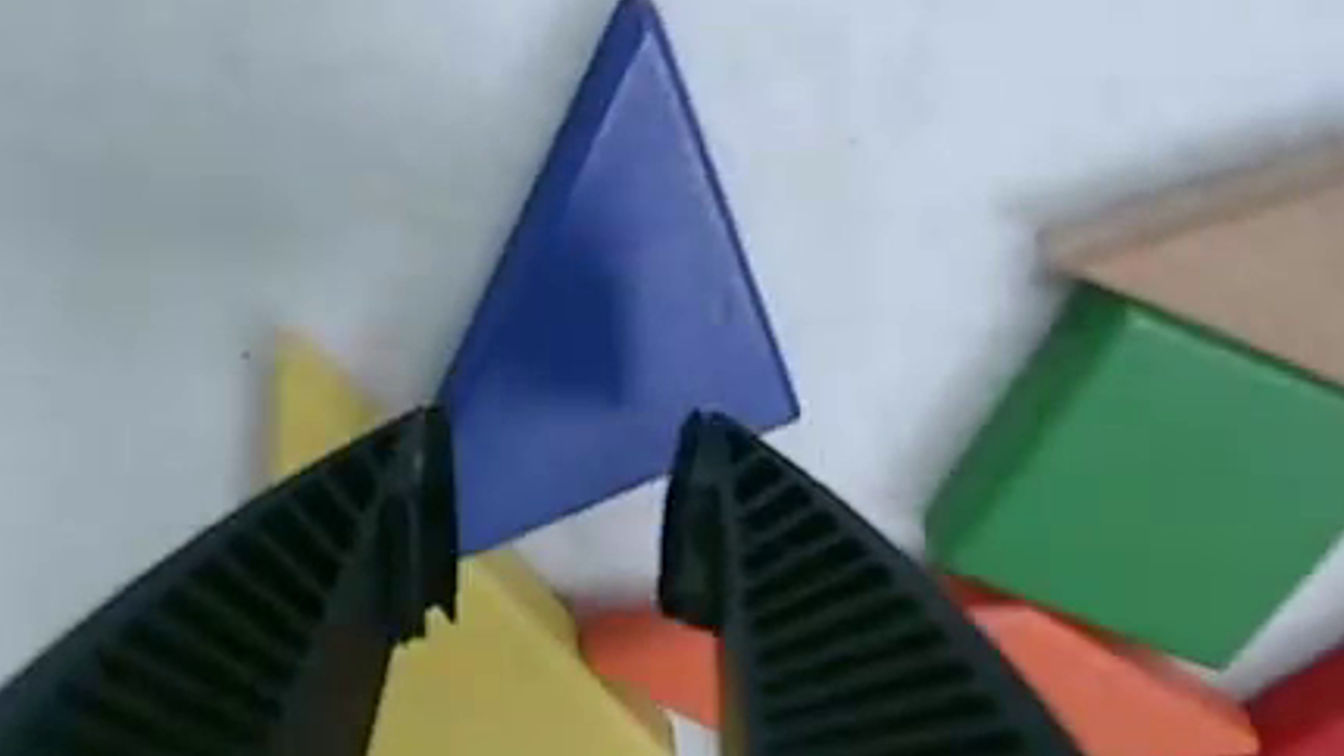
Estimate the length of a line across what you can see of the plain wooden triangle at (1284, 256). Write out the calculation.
Actual size ~ 2.2 cm
Opposite edges: (1250, 345), (1333, 129)
Size in the image = sqrt((1333 - 1250)**2 + (345 - 129)**2) = 231 px
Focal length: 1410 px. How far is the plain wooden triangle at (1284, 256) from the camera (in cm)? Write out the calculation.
Distance from the camera = focal length * actual size / size in the image = 1410 * 2.2 / 231 = 13.4 cm
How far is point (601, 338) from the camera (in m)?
0.147
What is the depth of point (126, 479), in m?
0.159
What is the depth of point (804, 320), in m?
0.148
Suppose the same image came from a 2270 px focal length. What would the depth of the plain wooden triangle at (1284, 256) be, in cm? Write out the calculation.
Distance from the camera = focal length * actual size / size in the image = 2270 * 2.2 / 231 = 21.6 cm
